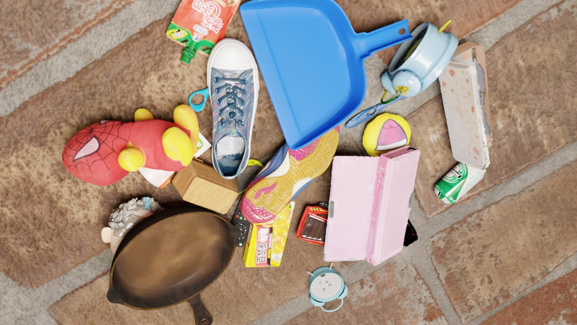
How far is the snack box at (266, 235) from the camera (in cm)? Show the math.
Edges: (291, 201), (276, 266)
Actual size ≈ 13.3 cm
Apparent size = √((291 - 276)² + (266 - 201)²) = 67 px
Focal length ≈ 410 px
Depth = focal length · actual size / apparent size = 410 · 13.3 / 67 = 81.4 cm
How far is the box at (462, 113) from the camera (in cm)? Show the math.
Edges: (465, 42), (476, 168)
Actual size ≈ 23.0 cm
Apparent size = √((476 - 465)² + (168 - 42)²) = 126 px
Depth = focal length · actual size / apparent size = 410 · 23.0 / 126 = 74.8 cm
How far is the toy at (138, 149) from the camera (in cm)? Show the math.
Edges: (62, 159), (199, 131)
Actual size ≈ 22.2 cm
Apparent size = √((199 - 62)² + (159 - 131)²) = 140 px
Depth = focal length · actual size / apparent size = 410 · 22.2 / 140 = 65.0 cm
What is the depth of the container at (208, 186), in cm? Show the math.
Edges: (177, 172), (234, 201)
Actual size ≈ 11.5 cm
Apparent size = √((234 - 177)² + (201 - 172)²) = 64 px
Depth = focal length · actual size / apparent size = 410 · 11.5 / 64 = 73.7 cm
